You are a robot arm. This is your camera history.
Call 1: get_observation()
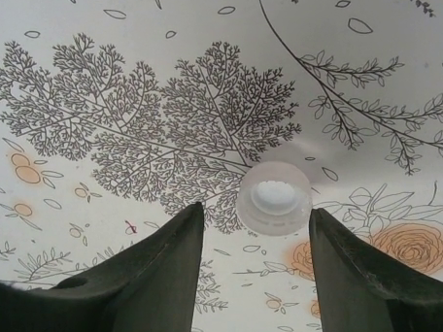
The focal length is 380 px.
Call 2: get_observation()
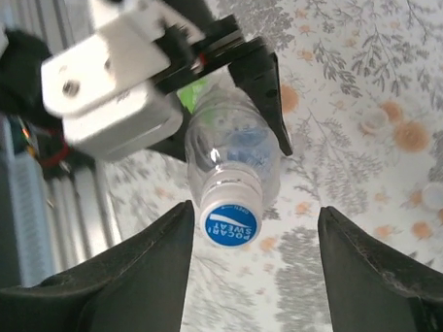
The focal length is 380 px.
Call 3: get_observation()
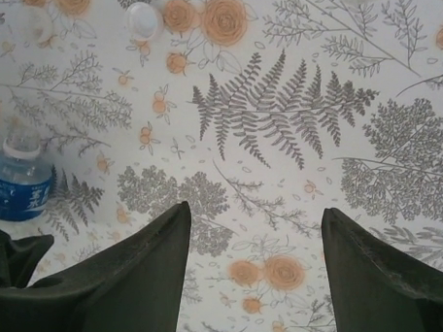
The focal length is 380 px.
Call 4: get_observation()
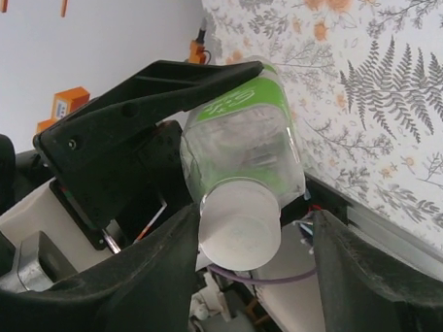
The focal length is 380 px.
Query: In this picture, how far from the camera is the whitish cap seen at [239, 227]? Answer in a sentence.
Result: It's about 141 millimeters away.
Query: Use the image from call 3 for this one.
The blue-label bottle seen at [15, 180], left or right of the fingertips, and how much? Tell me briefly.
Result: Probably 232 millimeters to the left.
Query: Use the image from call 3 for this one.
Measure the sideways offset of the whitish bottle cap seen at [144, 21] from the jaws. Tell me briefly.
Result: 98 millimeters to the left, more or less.
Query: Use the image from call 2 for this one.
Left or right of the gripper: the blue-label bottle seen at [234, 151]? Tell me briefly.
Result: Left.
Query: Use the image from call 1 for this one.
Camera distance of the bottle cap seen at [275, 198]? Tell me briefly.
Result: Roughly 159 millimeters.
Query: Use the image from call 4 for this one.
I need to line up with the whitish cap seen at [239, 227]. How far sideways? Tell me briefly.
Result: Roughly 6 millimeters to the left.
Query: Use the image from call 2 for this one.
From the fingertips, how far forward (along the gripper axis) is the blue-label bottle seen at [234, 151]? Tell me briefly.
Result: 56 millimeters in the pointing direction.
